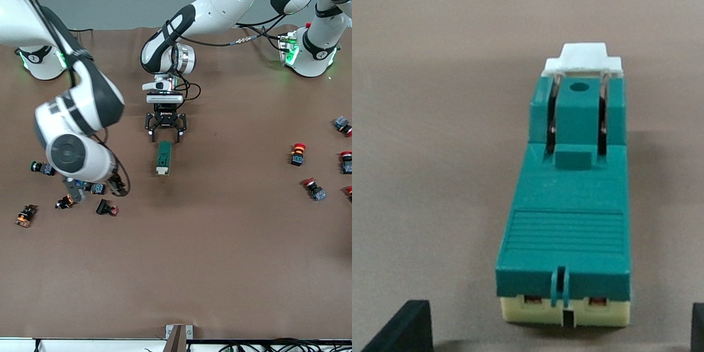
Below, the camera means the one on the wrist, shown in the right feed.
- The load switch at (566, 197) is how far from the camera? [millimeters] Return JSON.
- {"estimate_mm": 165}
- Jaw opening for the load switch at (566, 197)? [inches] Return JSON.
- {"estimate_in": 1.7}
